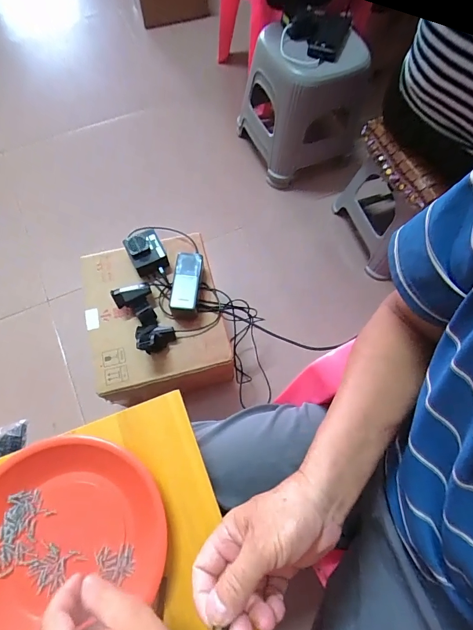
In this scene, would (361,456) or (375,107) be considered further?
(375,107)

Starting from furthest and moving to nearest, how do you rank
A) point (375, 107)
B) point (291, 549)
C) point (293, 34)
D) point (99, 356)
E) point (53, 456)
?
point (375, 107) → point (293, 34) → point (99, 356) → point (53, 456) → point (291, 549)

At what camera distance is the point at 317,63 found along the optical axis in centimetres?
87.9

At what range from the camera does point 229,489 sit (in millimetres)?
408

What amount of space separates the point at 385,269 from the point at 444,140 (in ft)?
1.127

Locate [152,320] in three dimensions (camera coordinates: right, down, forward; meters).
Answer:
(-0.172, 0.011, 0.705)

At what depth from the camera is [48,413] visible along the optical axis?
4.316ft

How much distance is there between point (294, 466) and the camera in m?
0.435

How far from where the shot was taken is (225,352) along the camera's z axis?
27.52 inches

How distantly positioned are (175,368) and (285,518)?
0.446 m

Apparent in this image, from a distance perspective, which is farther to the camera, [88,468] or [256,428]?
[256,428]

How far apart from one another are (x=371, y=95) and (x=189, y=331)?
2.972 ft

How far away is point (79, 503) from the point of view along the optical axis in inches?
14.13

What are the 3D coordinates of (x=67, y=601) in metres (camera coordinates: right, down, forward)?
(-0.130, 0.220, 0.265)

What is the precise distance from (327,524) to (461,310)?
0.656 ft

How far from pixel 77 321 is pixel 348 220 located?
2.801 feet

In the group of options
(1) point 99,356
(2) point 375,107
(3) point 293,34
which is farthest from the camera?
(2) point 375,107

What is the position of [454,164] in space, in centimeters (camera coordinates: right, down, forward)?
(46.5, -32.2, 73.9)

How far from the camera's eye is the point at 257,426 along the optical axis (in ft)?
1.486

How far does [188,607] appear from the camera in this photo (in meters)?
0.327

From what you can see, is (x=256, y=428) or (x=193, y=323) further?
(x=193, y=323)

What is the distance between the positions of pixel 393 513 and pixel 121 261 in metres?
0.679

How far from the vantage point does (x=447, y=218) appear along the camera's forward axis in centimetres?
28.0
